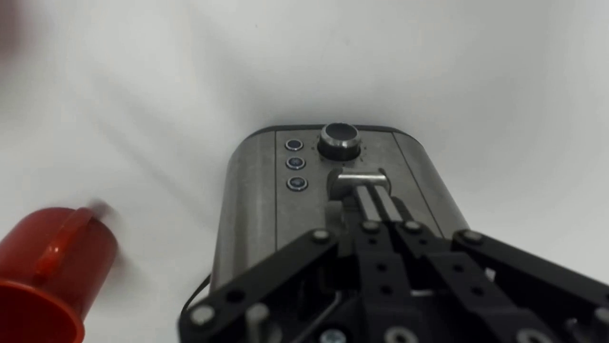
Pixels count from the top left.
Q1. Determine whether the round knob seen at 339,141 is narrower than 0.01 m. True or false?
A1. False.

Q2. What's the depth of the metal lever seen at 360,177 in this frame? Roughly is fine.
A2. 17 cm.

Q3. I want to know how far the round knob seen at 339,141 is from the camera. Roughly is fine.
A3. 20 cm.

